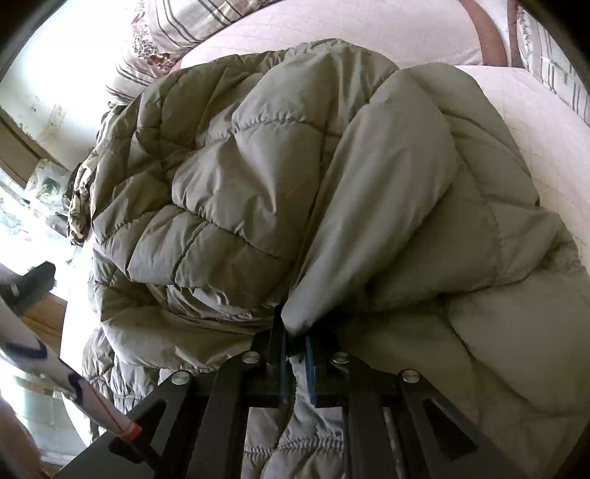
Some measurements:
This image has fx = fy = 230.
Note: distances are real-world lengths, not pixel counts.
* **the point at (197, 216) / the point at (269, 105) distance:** 61 mm.
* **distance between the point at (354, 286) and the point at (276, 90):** 96 mm.
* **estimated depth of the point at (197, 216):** 93 mm.
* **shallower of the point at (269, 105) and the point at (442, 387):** The point at (442, 387).
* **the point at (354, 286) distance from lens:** 82 mm.
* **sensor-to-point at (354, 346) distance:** 96 mm.
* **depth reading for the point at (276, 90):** 88 mm.
